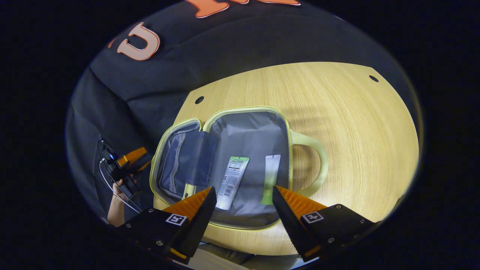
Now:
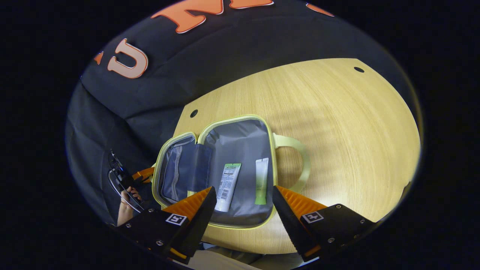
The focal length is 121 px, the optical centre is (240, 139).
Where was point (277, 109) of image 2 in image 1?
[292, 104]
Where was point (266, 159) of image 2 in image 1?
[278, 155]
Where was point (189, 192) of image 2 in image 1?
[187, 186]
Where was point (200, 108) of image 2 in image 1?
[206, 95]
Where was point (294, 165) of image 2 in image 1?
[305, 164]
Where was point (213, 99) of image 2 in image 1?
[222, 87]
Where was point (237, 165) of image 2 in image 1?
[245, 159]
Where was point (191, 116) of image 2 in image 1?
[196, 102]
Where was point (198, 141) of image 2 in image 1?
[204, 129]
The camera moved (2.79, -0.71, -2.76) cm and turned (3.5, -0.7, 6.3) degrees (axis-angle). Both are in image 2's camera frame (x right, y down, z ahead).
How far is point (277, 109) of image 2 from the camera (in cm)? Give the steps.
In image 1: (292, 104)
Lens distortion: too large to triangulate
Estimated depth ≈ 35.2 cm
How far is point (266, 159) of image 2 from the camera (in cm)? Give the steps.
In image 1: (278, 155)
Lens distortion: small
Without the rotation = (278, 155) rotated by (-3.5, 0.7, -6.3) degrees = (282, 158)
Disparity in x = 282 - 266 = 16 px
Pixels from centre = 282 - 240 = 42 px
Depth = (focal length × move right - pixels from centre × move ahead) / disparity = (121 × 2.79 - 42 × (-2.76)) / 16 = (337.59 - (-115.92)) / 16 = 453.51 / 16 = 28.3 cm
